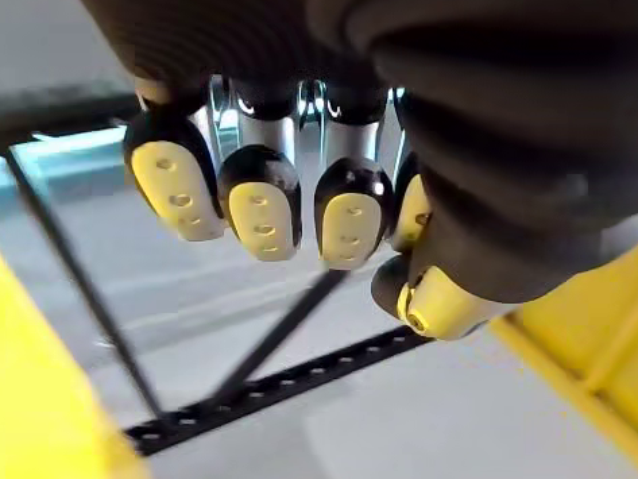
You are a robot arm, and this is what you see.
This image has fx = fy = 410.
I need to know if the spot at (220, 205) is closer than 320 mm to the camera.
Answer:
Yes
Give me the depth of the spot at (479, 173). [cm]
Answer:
6.1 cm
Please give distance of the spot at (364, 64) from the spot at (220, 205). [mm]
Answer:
73 mm
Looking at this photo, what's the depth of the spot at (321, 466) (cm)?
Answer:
81.9 cm
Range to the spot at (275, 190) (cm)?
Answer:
12.9 cm
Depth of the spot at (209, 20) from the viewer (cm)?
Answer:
7.1 cm
